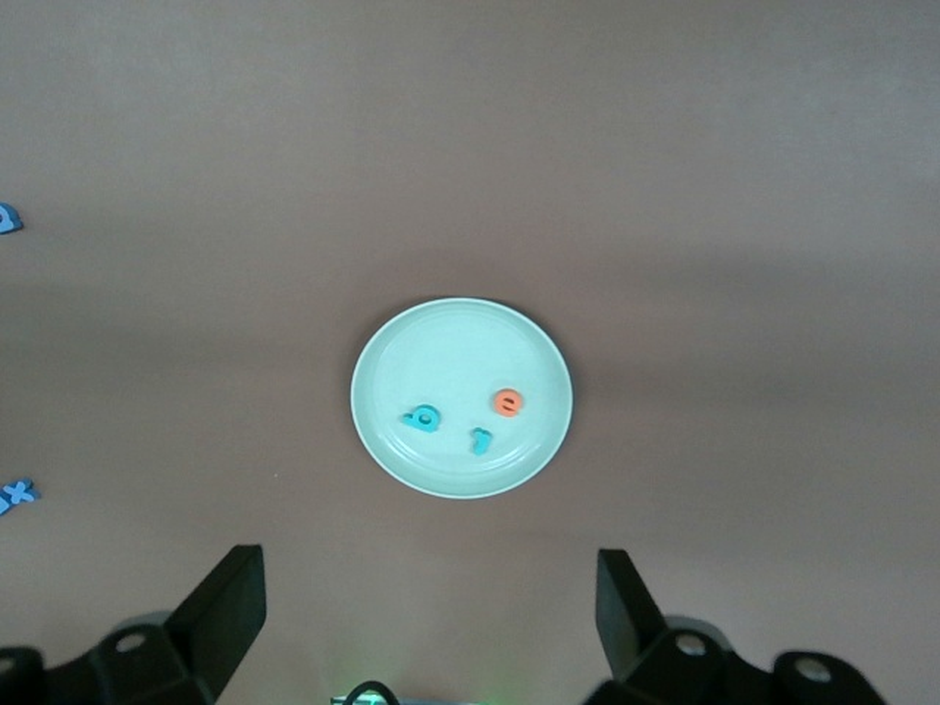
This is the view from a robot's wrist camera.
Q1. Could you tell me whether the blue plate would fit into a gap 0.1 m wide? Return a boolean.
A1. False

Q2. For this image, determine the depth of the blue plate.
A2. About 0.534 m.

